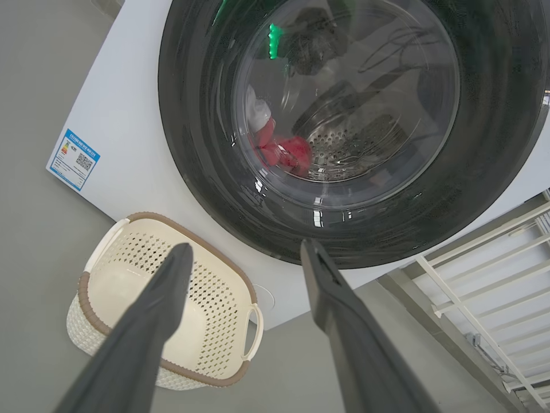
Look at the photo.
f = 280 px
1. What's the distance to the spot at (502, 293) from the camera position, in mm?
1496
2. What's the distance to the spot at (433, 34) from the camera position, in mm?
339
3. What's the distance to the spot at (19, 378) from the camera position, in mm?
327
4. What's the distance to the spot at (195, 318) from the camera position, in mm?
571
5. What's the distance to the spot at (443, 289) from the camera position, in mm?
1506
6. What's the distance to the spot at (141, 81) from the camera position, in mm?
377
